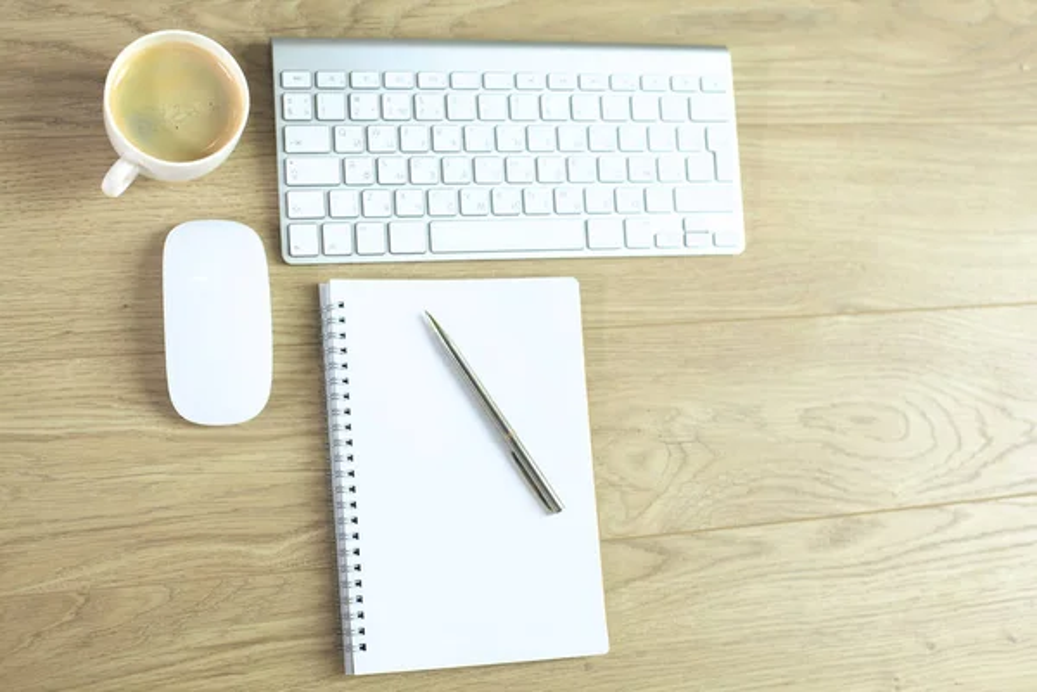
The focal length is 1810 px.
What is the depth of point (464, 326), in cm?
104.8
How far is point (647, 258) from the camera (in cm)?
108.5
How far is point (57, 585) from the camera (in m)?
0.991
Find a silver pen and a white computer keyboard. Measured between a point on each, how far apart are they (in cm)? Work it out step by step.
Silver pen: at (500, 424), depth ≈ 103.9 cm
White computer keyboard: at (503, 149), depth ≈ 106.8 cm
Difference across the image ≈ 16.1 cm
Depth difference = 106.8 - 103.9 = 2.9 cm
Straight-line distance = √(difference across the image² + depth difference²) = √(16.1² + 2.9²) = 16.4 cm
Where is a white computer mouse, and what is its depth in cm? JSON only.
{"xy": [216, 322], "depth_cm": 100.4}
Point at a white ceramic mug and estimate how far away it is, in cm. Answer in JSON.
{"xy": [147, 161], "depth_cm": 98.4}
